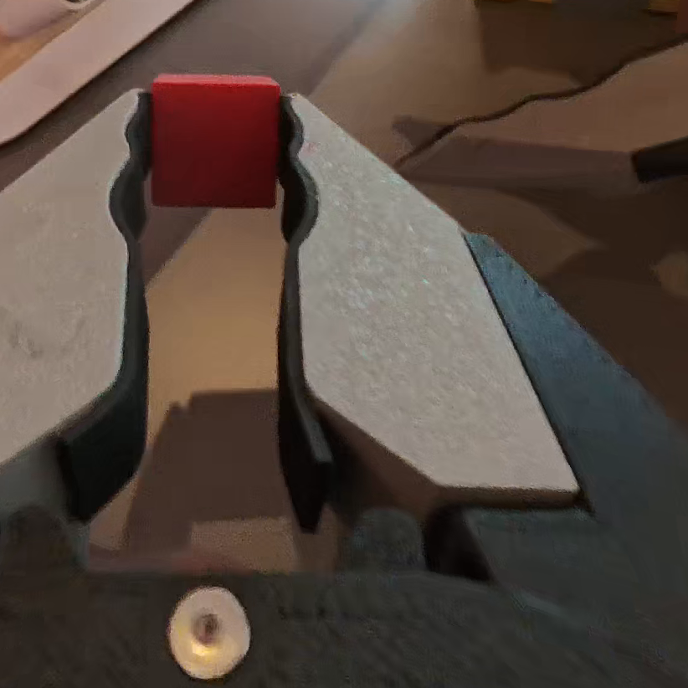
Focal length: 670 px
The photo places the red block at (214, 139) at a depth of one hundred twenty-four millimetres.
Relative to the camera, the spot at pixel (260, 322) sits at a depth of two hundred thirteen millimetres.
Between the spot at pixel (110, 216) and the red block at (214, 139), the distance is forty-two millimetres.
